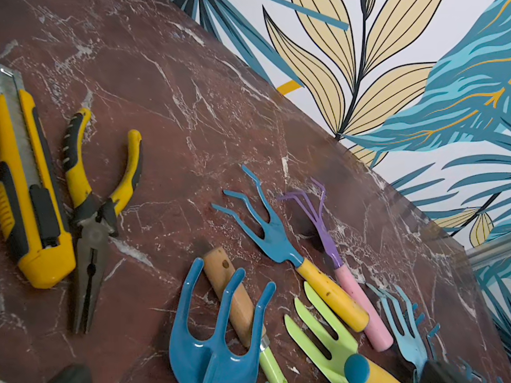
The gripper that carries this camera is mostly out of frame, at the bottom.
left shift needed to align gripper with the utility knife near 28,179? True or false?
true
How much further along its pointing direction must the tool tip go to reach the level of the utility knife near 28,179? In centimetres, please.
approx. 14.0cm
